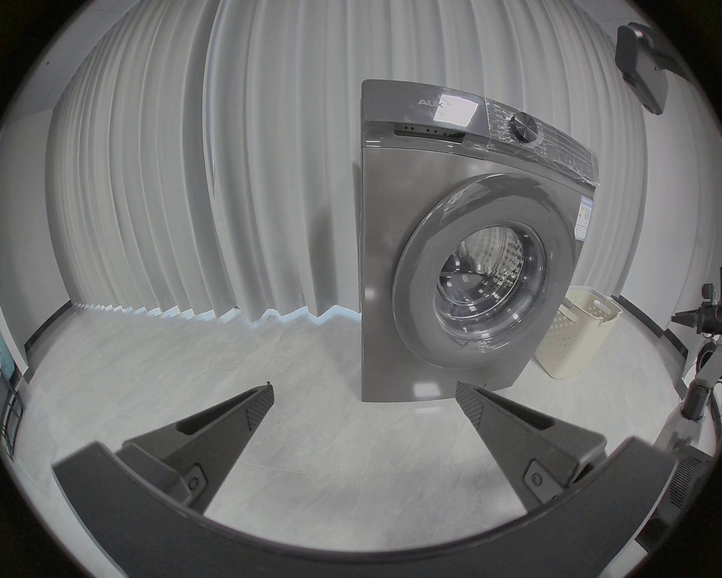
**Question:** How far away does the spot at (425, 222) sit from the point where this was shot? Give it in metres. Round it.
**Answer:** 0.31 m

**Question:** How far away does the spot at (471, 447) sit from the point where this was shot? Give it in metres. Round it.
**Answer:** 0.44 m

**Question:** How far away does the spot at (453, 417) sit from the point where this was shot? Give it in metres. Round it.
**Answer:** 0.54 m

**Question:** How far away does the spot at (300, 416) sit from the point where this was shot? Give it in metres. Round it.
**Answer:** 0.56 m

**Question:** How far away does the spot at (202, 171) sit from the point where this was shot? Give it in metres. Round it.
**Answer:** 0.68 m

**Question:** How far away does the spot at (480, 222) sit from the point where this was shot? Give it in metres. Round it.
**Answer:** 0.32 m

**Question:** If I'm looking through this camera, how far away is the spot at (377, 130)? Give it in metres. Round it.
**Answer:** 0.25 m

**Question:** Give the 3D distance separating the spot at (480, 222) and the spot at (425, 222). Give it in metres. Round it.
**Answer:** 0.12 m

